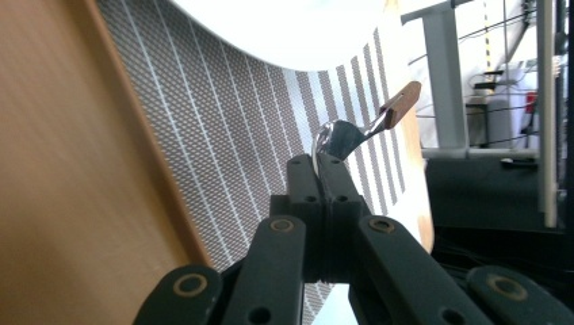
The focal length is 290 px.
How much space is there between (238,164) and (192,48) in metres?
0.06

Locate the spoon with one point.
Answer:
(343, 136)

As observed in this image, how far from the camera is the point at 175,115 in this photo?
0.12 meters

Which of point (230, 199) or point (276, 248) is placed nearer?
point (276, 248)

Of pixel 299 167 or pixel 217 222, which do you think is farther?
pixel 217 222

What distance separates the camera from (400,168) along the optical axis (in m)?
0.30

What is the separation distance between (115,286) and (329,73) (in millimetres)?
171

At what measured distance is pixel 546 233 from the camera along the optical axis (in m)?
1.48

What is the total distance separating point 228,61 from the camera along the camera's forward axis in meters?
0.14

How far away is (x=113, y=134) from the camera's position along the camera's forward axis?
10.2 centimetres

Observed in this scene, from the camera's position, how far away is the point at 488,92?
3.94 metres

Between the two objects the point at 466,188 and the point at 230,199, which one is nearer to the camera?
the point at 230,199

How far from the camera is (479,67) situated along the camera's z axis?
382.5cm

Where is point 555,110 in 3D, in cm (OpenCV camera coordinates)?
(101.2, -19.8, 109.4)

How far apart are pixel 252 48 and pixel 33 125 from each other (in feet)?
0.24

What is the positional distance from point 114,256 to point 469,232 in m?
2.03

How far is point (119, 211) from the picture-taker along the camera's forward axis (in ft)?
0.35

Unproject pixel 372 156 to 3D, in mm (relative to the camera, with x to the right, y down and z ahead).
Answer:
(76, -6, 256)
